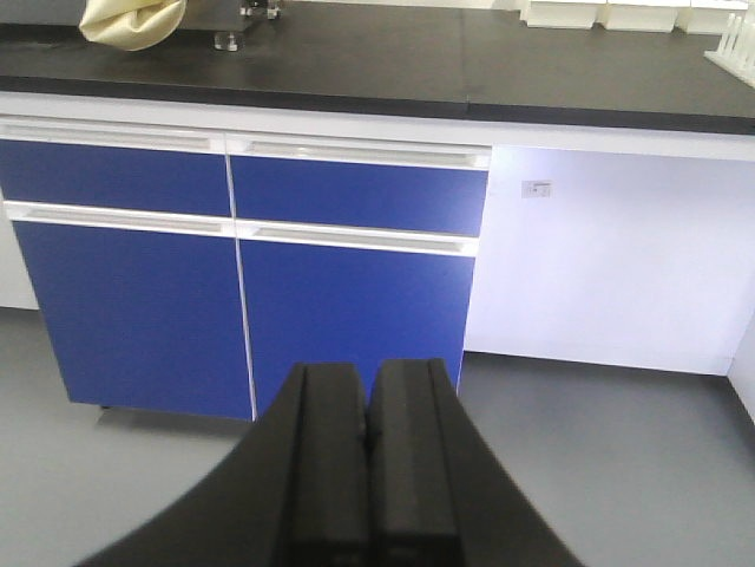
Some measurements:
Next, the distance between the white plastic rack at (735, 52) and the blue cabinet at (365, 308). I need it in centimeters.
71.8

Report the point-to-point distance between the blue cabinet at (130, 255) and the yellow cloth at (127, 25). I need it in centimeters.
36.6

